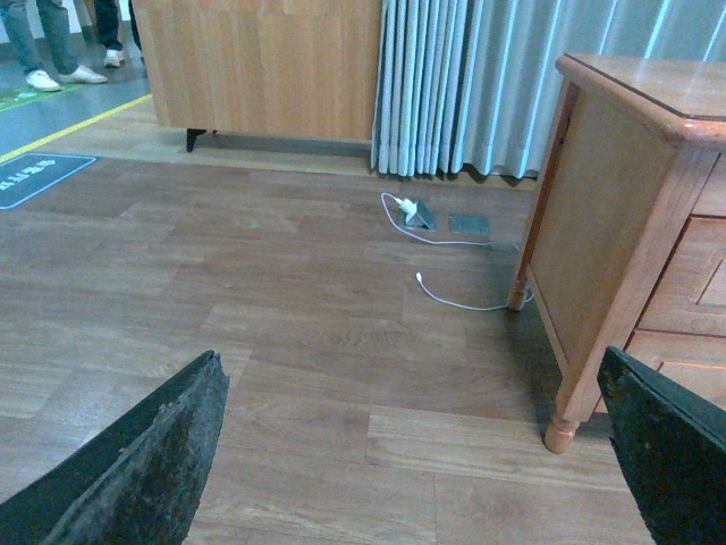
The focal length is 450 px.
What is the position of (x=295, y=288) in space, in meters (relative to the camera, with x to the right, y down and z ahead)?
(-0.159, 0.024, 1.074)

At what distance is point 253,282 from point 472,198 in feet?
2.736

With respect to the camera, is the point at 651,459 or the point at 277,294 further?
the point at 277,294

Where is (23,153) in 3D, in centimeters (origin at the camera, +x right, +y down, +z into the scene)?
(-131.7, -48.5, 173.9)

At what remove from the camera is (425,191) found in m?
1.577

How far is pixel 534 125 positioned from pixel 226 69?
111.4 cm

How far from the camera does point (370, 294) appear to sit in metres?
1.068

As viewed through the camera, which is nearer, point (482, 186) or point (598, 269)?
point (598, 269)

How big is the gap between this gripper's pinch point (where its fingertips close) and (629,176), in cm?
52.2

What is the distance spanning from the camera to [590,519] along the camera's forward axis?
0.628m

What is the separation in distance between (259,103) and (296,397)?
1.264 m

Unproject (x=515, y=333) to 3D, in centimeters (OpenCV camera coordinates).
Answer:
(32.9, 11.7, 97.1)

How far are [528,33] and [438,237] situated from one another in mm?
734

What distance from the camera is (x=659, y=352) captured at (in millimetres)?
560

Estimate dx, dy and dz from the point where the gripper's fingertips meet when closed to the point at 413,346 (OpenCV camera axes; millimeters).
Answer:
(95, 117, 825)

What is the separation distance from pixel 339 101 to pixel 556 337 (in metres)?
1.237

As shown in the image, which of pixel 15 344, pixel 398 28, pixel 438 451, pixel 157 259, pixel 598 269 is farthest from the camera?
pixel 398 28

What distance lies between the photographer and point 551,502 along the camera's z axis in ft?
2.123

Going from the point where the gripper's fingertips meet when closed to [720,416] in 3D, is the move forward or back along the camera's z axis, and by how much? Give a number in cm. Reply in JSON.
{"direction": "back", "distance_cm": 2.4}

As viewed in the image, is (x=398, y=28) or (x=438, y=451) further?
(x=398, y=28)

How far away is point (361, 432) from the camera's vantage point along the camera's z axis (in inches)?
29.26

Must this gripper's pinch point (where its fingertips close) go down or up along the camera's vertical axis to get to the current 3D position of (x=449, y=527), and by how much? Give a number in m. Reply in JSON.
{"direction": "down", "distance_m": 0.317}

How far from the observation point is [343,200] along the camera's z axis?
1488 mm

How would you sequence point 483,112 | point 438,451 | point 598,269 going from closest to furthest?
point 598,269 → point 438,451 → point 483,112

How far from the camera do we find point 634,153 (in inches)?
19.75

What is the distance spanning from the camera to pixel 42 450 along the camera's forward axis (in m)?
0.697

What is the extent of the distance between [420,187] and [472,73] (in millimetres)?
404
